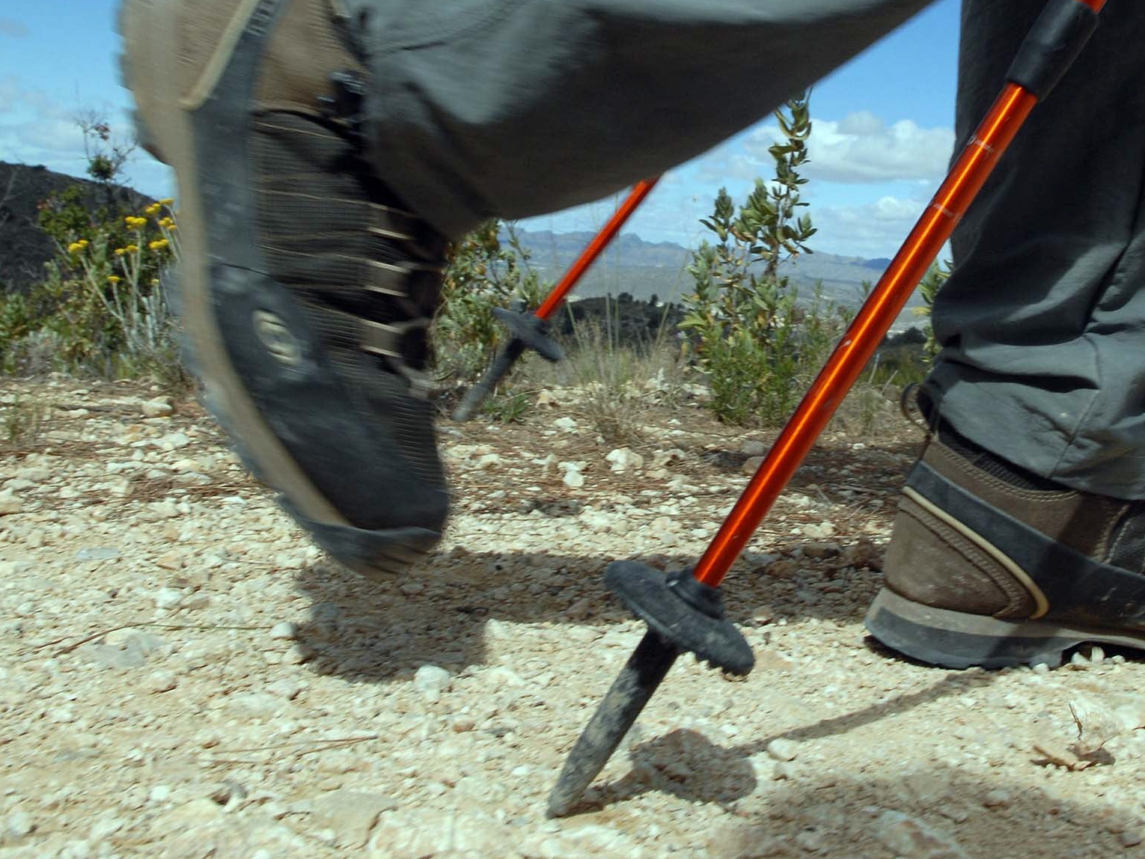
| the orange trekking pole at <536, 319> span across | 60 millimetres |
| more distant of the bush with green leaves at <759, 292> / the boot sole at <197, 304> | the bush with green leaves |
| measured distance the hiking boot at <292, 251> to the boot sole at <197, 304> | 54 millimetres |
